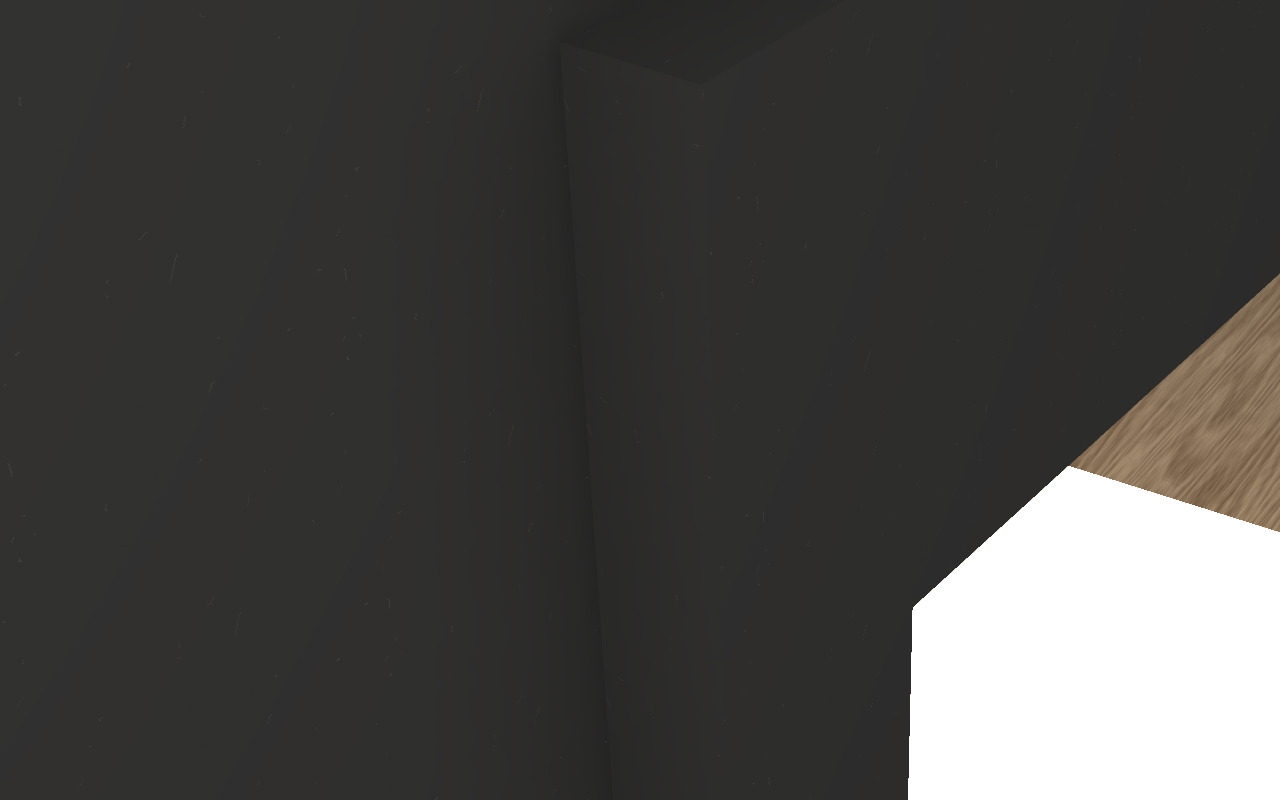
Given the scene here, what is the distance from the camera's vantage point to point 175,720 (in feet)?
1.008

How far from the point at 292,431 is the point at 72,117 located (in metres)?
0.061

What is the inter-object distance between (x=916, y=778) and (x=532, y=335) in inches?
11.58

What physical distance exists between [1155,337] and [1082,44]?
0.325ft

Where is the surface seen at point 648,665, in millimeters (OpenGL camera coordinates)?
(1, -43, -376)

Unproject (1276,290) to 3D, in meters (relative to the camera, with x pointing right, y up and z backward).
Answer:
(0.644, 0.111, -2.344)

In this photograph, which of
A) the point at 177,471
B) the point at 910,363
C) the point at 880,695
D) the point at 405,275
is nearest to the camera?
the point at 177,471

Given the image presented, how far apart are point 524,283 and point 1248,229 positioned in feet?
0.888

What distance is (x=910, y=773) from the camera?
1.978 feet

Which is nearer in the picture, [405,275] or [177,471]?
[177,471]

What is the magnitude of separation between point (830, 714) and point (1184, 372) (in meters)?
1.892

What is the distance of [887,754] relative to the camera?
16.66 inches

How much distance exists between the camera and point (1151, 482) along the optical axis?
6.815 ft

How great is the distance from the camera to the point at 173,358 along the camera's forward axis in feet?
0.937

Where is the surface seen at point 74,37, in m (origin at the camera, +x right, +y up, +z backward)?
(-0.063, 0.040, -0.258)

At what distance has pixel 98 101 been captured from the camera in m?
0.263

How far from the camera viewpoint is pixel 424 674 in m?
0.348

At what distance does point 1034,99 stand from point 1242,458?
1.727 metres

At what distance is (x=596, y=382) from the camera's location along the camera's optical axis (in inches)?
13.85

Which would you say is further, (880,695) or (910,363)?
(880,695)

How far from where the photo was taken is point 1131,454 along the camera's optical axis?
2115 millimetres

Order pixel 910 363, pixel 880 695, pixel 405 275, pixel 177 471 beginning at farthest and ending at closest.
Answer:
pixel 880 695, pixel 910 363, pixel 405 275, pixel 177 471
